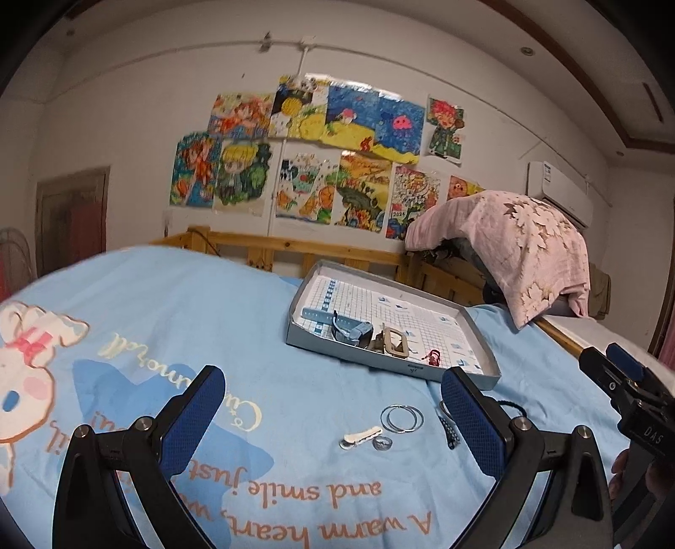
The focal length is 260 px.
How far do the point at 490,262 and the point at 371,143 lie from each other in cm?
82.4

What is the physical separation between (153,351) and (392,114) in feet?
4.416

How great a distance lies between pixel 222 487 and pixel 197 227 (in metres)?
1.151

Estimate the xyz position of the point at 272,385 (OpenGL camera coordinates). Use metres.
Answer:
(-0.071, -0.105, -0.282)

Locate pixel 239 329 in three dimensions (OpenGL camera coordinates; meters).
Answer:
(-0.125, -0.047, -0.329)

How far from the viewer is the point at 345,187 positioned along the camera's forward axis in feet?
3.765

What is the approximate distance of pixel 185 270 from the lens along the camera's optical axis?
355mm

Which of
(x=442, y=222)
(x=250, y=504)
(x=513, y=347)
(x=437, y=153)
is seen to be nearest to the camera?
(x=250, y=504)

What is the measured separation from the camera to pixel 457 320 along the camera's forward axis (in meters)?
0.546

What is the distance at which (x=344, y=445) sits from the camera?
9.14 inches

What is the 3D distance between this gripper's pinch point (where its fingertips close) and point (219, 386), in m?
0.059

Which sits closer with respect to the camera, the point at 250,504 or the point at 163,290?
the point at 250,504

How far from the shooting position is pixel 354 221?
47.54 inches

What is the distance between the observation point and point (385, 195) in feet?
3.882

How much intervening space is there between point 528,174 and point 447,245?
1.014 m

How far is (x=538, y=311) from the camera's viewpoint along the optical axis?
1.569ft

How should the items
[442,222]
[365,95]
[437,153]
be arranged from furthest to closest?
1. [437,153]
2. [365,95]
3. [442,222]

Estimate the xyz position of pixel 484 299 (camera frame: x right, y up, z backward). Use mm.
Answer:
(475, -15, -719)

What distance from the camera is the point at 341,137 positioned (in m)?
1.061

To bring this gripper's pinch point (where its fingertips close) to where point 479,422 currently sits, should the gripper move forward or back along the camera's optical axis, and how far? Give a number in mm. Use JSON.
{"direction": "back", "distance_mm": 61}

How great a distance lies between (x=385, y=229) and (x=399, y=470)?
1160 mm

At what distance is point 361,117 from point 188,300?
117.2 centimetres

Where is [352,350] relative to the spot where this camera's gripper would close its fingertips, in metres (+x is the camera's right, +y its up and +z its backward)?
(0.024, -0.039, -0.205)

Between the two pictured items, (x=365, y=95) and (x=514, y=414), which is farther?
(x=365, y=95)

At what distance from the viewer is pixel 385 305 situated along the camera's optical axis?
0.514 m

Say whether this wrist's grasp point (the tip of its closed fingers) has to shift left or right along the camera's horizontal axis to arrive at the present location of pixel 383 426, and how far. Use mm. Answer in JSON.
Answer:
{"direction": "right", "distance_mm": 57}

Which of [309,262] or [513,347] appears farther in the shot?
[309,262]
